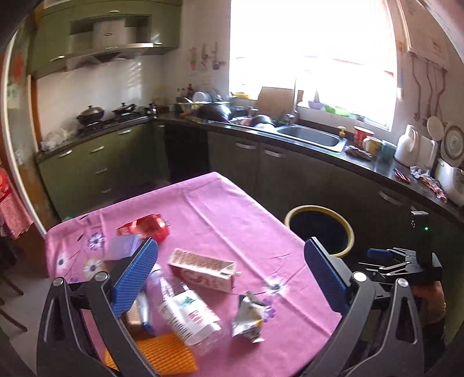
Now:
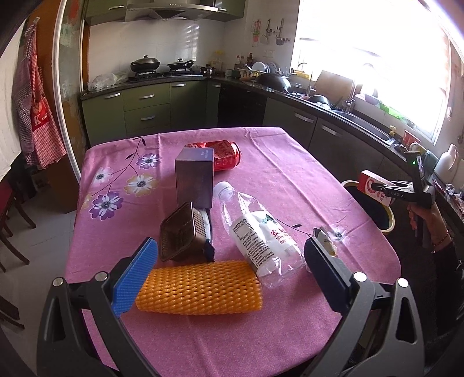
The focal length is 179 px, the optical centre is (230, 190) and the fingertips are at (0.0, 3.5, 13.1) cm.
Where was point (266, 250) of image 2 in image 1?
[185, 331]
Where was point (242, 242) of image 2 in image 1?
[168, 323]
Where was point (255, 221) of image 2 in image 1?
[176, 306]
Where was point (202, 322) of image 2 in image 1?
out of view
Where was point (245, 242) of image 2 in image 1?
[170, 324]
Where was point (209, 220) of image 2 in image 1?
[148, 300]
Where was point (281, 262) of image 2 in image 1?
[200, 338]
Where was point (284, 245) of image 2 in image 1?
[200, 325]
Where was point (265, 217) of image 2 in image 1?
[185, 300]
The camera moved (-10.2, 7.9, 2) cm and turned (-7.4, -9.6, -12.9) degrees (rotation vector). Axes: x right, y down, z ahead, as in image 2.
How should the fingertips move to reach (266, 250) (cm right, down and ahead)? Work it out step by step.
In image 1: (185, 331)
Lens distortion: too large to triangulate
Depth ≈ 18.2 cm
Right of the camera ≈ 3.8 cm
Down from the camera ≈ 6.5 cm
Offset = (right, down, depth) - fingertips = (3.8, 6.5, 18.2) - (0.0, 3.5, 13.1) = (3.8, 3.0, 5.1) cm
Between the fingers? no
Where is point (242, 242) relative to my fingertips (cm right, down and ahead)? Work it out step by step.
In image 1: (168, 323)
Lens distortion: too large to triangulate
Depth ≈ 20.1 cm
Right of the camera ≈ 1.4 cm
Down from the camera ≈ 6.1 cm
Offset = (right, down, depth) - fingertips = (1.4, 6.1, 20.1) - (0.0, 3.5, 13.1) = (1.4, 2.6, 7.0) cm
Between the fingers? no
